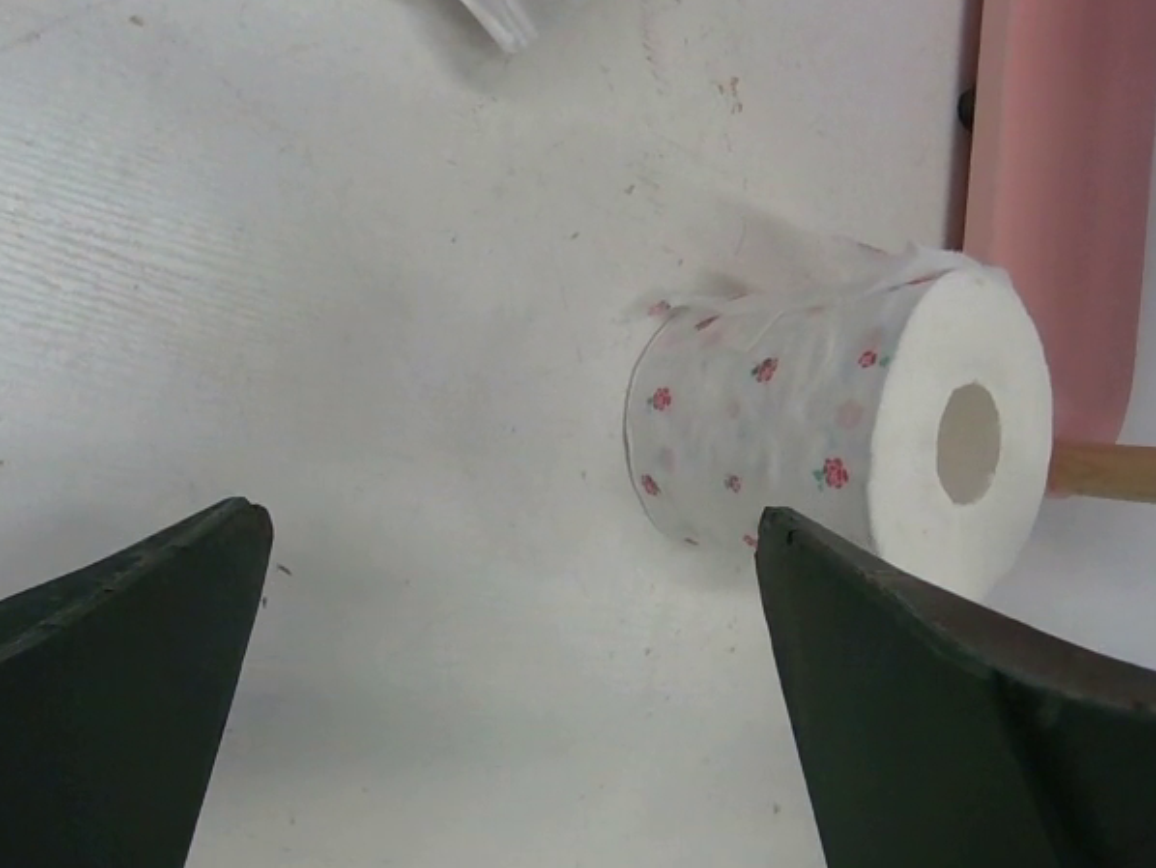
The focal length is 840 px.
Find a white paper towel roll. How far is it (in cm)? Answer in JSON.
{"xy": [845, 401], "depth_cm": 25.4}
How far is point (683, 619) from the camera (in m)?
0.361
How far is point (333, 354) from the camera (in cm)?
27.1
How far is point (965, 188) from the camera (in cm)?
46.3
